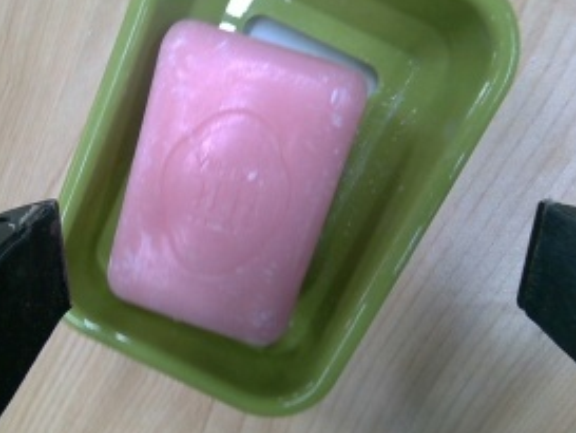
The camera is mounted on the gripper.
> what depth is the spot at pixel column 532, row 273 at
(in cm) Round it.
The depth is 10 centimetres.
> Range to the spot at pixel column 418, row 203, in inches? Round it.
Somewhere near 5 inches.
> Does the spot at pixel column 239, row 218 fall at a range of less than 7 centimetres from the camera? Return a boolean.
false
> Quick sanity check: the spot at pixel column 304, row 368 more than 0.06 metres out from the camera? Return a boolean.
true
